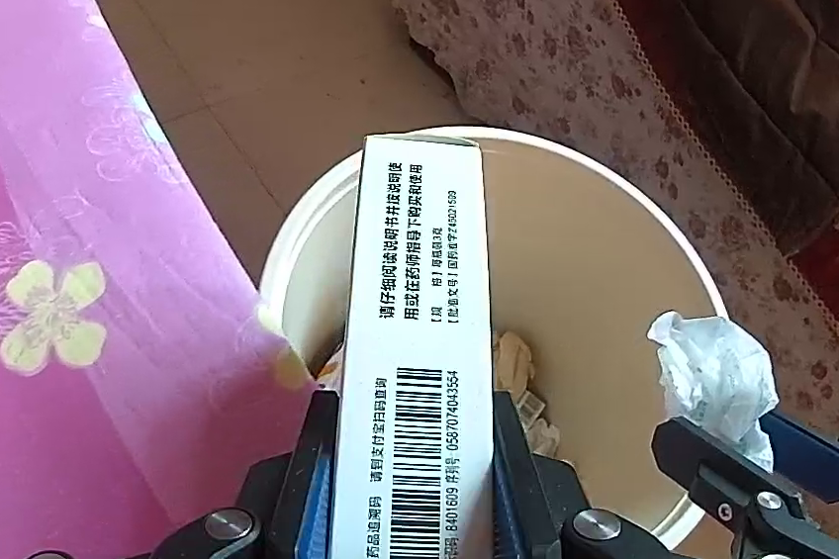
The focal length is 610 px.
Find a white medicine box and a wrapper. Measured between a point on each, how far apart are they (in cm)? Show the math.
White medicine box: pixel (414, 383), depth ≈ 10.5 cm
Wrapper: pixel (710, 378), depth ≈ 16.8 cm
Difference in the image plane ≈ 9.2 cm
Depth difference = 16.8 - 10.5 = 6.3 cm
Total distance = sqrt(difference in the image plane^2 + depth difference^2) = sqrt(9.2^2 + 6.3^2) = 11.2 cm
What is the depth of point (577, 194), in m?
0.375
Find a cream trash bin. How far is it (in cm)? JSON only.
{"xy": [606, 215], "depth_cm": 37.3}
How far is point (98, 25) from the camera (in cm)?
23.2
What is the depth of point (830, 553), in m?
0.101
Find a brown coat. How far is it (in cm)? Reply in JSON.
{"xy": [814, 66], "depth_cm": 41.3}
